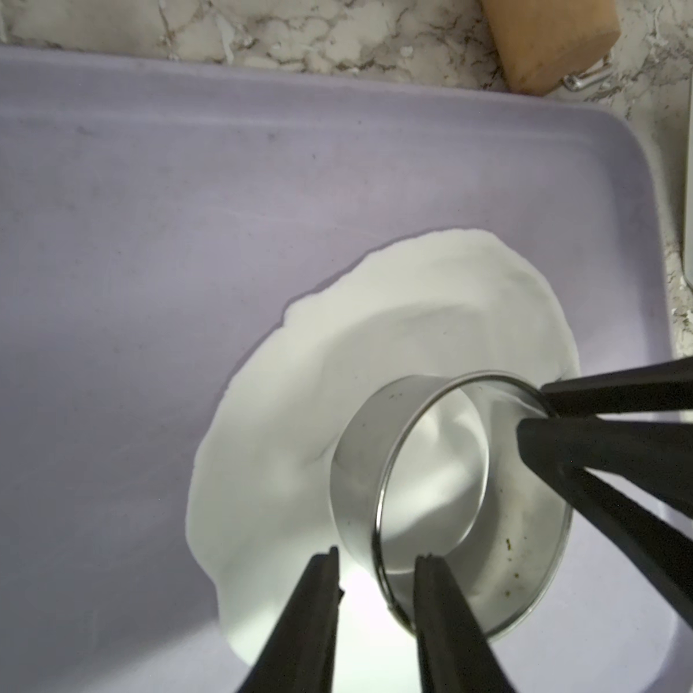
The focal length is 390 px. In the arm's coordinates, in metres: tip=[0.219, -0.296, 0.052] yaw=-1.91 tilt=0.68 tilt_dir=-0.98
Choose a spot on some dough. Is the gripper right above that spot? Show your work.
Dough: at (386, 335)
Going straight down, the gripper lands at: (354, 551)
Gap right in the picture ≈ 0.022 m
Gap up in the picture ≈ 0.059 m
Picture right, in the arm's axes = (cos(yaw), sin(yaw)) = (cos(-1.91), sin(-1.91)) = (-0.333, -0.943)
Picture up, in the arm's axes = (-sin(yaw), cos(yaw)) = (0.943, -0.333)
Move = gap right × picture right + gap up × picture up = 0.022 × (-0.333, -0.943) + 0.059 × (0.943, -0.333) = (0.048, -0.040) m
Target = tip + move = (0.219, -0.296) + (0.048, -0.040) = (0.267, -0.336) m
Distance to move = √(0.048² + (-0.040)²) = 0.062 m
Lined up (within 0.02 m)? 0.062 ≥ 0.02, so no
